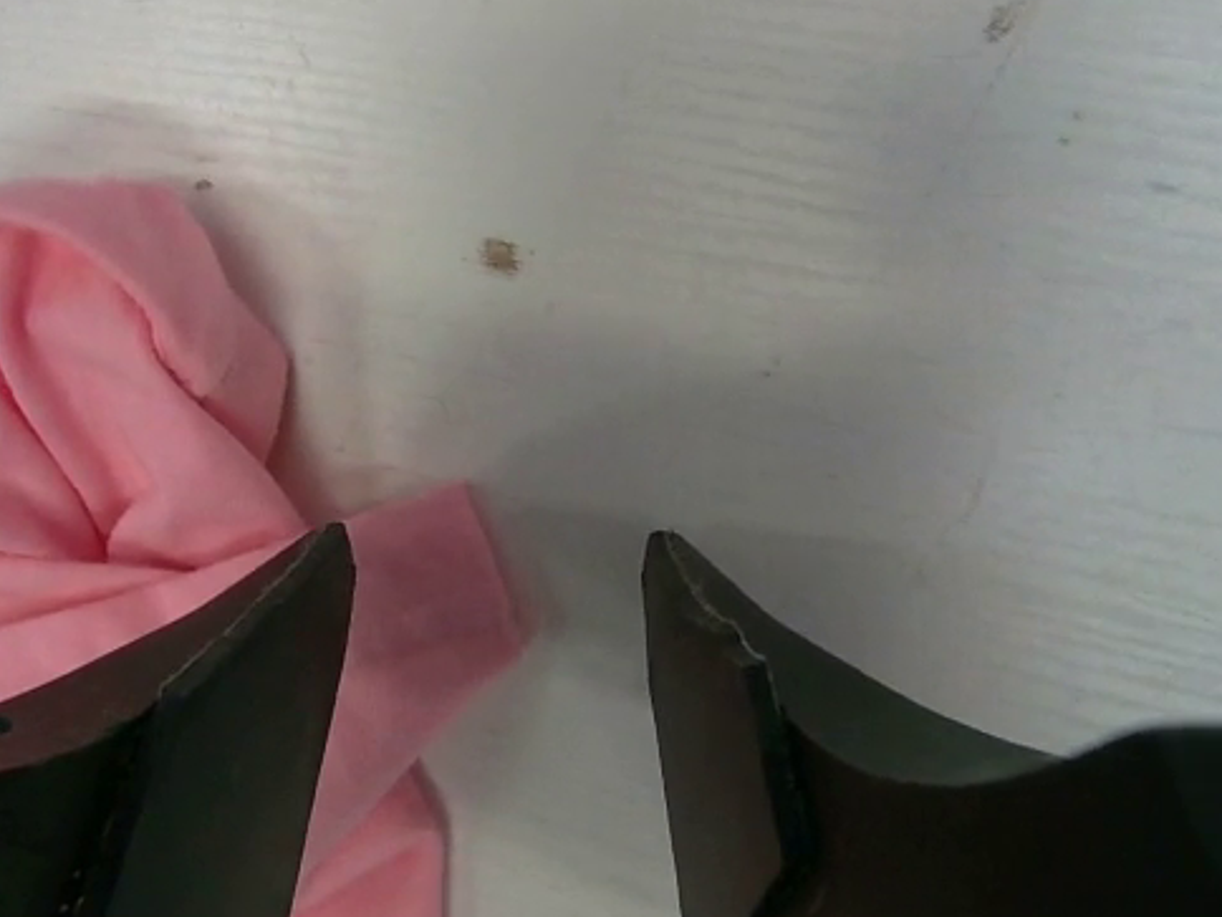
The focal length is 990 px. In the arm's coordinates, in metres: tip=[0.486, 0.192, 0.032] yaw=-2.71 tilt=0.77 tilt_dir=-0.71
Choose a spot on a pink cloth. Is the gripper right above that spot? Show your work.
Pink cloth: pixel (13, 410)
Going straight down, the gripper lands at: (523, 535)
Gap right in the image: about -0.082 m
Gap up in the image: about 0.019 m
Image right, in the arm's axes = (cos(yaw), sin(yaw)) = (cos(-2.71), sin(-2.71)) = (-0.908, -0.418)
Image up, in the arm's axes = (-sin(yaw), cos(yaw)) = (0.418, -0.908)
Move = gap right * image right + gap up * image up = -0.082 * (-0.908, -0.418) + 0.019 * (0.418, -0.908) = (0.082, 0.017) m
Target = tip + move = (0.486, 0.192) + (0.082, 0.017) = (0.568, 0.209) m
Distance to move = sqrt(0.082^2 + 0.017^2) = 0.084 m
Lined up (within 0.02 m)? 0.084 >= 0.02, so no
